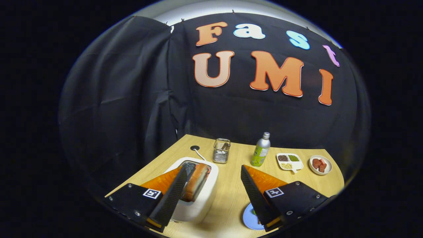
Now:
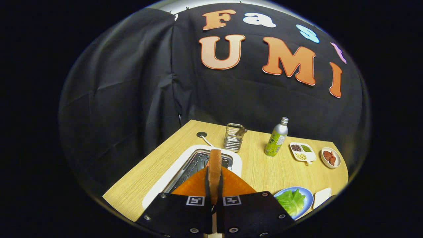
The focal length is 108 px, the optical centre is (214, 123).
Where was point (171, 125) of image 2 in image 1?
[169, 139]
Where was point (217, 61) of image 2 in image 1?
[209, 79]
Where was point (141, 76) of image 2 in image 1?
[140, 93]
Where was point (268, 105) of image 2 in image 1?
[257, 119]
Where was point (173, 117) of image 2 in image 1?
[170, 131]
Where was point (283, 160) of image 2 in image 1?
[268, 170]
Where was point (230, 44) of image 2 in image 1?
[221, 61]
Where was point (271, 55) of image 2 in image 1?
[258, 70]
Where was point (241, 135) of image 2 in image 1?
[226, 149]
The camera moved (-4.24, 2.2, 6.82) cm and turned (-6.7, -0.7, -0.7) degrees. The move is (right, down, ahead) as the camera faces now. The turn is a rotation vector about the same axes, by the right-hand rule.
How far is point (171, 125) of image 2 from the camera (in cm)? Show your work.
Match in image 1: (169, 139)
Lens distortion: small
Without the rotation = (169, 139) rotated by (6.7, 0.7, 0.7) degrees = (171, 126)
Parallax in y = 126 − 125 = 1 px, too small to triangulate
Depth by eye ≈ 85.0 cm
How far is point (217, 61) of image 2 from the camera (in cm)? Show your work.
Match in image 1: (209, 79)
Lens distortion: too large to triangulate
Depth by eye ≈ 60.1 cm
